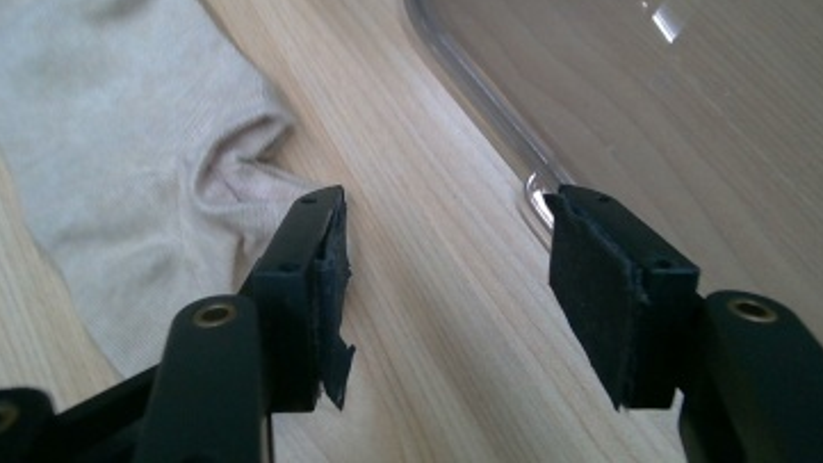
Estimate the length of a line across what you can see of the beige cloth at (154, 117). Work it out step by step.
Physical span ≈ 8.8 cm
Edges: (20, 198), (247, 62)
Span in pixels = √((247 - 20)² + (198 - 62)²) = 265 px
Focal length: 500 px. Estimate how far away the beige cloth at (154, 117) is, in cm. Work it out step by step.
Distance = focal length × physical span / span in pixels = 500 × 8.8 / 265 = 16.6 cm
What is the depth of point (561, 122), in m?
0.169
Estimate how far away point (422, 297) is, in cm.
15.2
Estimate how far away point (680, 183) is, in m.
0.161
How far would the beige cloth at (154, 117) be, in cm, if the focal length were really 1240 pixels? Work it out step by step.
Distance = focal length × physical span / span in pixels = 1240 × 8.8 / 265 = 41.2 cm
